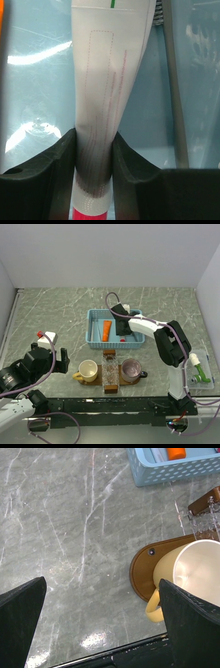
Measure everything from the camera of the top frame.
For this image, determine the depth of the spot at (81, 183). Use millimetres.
129
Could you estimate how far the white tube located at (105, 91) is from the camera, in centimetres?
11.5
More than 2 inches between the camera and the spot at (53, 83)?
Yes.
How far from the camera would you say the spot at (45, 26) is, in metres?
0.126
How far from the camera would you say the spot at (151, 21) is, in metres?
0.110
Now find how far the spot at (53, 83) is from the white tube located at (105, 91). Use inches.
1.7
